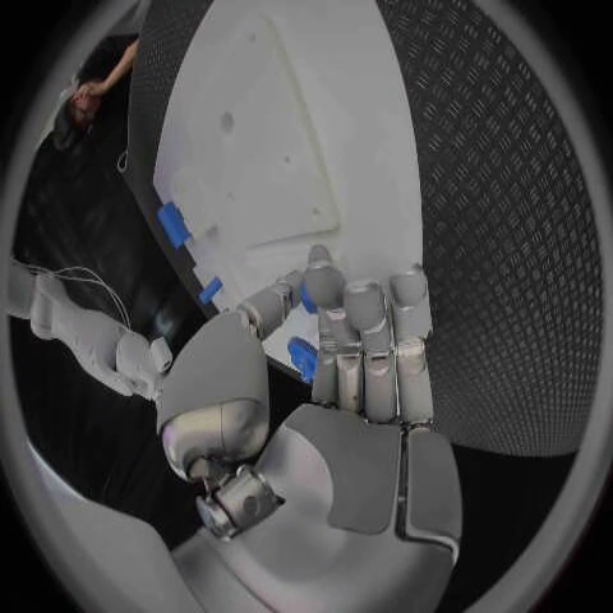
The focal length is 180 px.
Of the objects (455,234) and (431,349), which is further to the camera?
(431,349)

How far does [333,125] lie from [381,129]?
0.025 m

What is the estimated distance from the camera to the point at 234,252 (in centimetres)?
19.6

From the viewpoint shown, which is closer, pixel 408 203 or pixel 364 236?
pixel 408 203

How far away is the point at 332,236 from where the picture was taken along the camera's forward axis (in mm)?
114

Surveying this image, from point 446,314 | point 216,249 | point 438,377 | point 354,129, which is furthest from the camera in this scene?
point 216,249

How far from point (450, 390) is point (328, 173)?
192 millimetres

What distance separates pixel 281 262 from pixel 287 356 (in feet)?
0.657

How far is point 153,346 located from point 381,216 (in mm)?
381

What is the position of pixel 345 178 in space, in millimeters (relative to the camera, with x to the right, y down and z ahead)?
(20, -58, 86)

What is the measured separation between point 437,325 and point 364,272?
0.066 metres

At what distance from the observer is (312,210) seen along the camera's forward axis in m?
0.101

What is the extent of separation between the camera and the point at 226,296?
0.274 metres

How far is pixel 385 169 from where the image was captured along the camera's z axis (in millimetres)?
72

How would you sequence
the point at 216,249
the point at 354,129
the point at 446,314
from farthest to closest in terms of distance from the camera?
the point at 216,249, the point at 446,314, the point at 354,129

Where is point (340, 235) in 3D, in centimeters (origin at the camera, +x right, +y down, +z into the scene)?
(2.0, -3.8, 11.1)

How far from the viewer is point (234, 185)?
0.122m

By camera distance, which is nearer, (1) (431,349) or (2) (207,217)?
(1) (431,349)

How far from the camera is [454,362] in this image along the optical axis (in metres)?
0.117

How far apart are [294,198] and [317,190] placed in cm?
1.8

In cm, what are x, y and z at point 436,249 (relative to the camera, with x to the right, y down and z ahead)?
(7.4, -2.7, 8.4)

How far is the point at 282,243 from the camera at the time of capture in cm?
14.4

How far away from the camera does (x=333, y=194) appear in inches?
3.76
